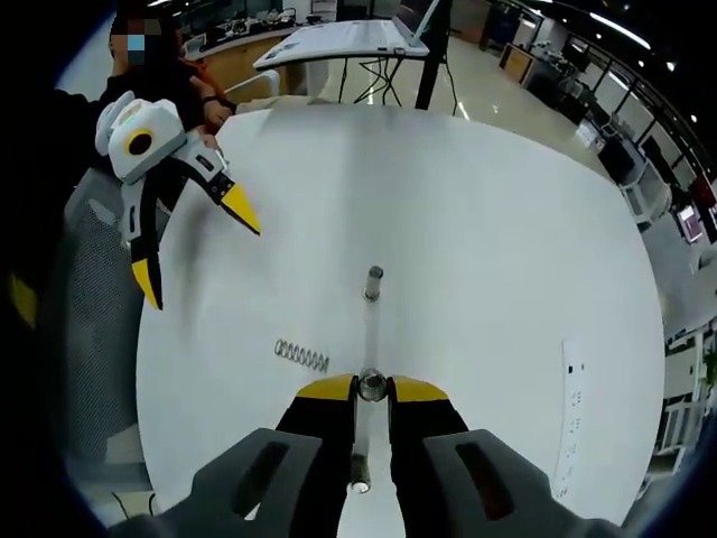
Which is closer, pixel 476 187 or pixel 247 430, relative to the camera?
pixel 247 430

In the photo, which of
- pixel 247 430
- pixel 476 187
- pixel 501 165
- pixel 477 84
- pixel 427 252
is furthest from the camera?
pixel 477 84

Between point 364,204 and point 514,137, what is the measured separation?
41.2 centimetres

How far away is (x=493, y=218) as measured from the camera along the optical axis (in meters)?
0.29

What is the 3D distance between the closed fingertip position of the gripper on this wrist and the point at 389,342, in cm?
9.8

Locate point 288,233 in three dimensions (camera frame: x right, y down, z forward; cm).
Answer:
(-9.1, -4.6, 25.9)

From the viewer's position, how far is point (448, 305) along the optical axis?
9.43 inches

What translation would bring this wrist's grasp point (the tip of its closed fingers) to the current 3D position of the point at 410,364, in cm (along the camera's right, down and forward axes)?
(3.7, 2.5, 8.9)

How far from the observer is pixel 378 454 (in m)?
0.18

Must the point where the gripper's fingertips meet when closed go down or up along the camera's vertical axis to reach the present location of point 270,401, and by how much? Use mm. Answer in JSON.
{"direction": "down", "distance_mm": 61}

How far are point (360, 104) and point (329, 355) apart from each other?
43.9cm

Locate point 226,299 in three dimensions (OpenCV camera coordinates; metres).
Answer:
(-0.153, 0.028, 0.224)

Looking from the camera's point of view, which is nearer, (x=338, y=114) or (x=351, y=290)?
(x=351, y=290)

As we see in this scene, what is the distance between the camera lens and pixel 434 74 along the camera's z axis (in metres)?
0.39

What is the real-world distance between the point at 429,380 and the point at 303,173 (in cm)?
29.6

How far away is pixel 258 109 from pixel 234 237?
68.0cm

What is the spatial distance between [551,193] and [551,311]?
0.24 m

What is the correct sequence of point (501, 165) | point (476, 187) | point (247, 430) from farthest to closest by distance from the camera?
point (501, 165) > point (476, 187) > point (247, 430)

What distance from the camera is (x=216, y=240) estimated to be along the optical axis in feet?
0.82

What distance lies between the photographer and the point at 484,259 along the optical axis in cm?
26.4

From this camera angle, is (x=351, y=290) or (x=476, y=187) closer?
(x=351, y=290)

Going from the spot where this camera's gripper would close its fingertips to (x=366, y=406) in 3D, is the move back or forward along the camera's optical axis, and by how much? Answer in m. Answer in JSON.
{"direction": "forward", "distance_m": 0.072}

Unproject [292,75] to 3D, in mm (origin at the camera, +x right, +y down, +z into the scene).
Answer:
(-611, -1609, 1351)

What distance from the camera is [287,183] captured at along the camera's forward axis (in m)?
0.29

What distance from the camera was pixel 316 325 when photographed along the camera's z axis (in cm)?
22.3

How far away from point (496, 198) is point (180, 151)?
399mm

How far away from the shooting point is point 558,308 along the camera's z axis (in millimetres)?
246
